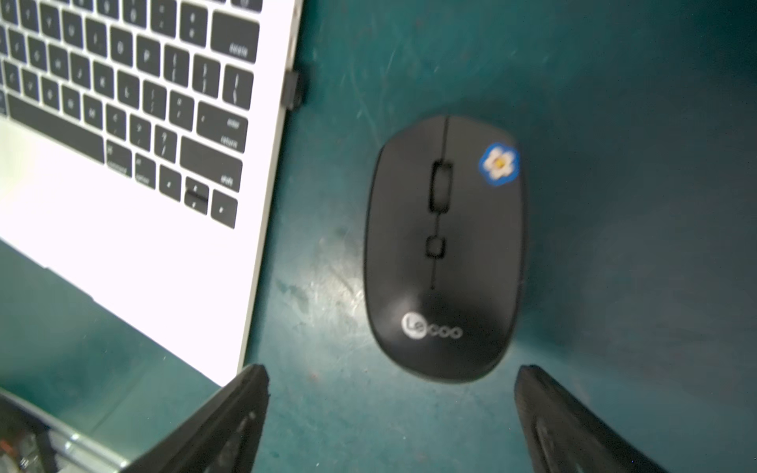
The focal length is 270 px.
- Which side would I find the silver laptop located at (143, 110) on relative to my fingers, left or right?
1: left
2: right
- 1: left
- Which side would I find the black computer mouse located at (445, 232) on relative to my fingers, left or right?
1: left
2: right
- 2: right
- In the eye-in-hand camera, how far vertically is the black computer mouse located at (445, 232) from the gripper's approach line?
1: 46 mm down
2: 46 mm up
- 2: 46 mm up
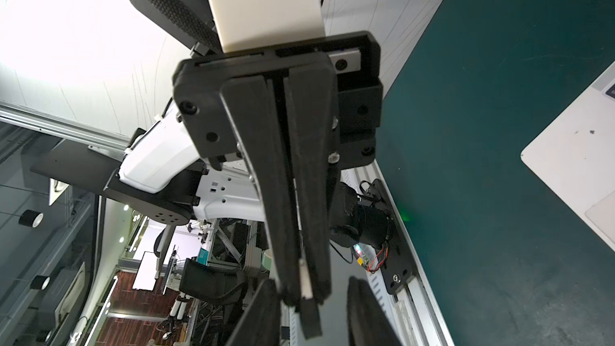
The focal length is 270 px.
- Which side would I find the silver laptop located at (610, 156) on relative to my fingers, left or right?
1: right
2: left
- 1: right
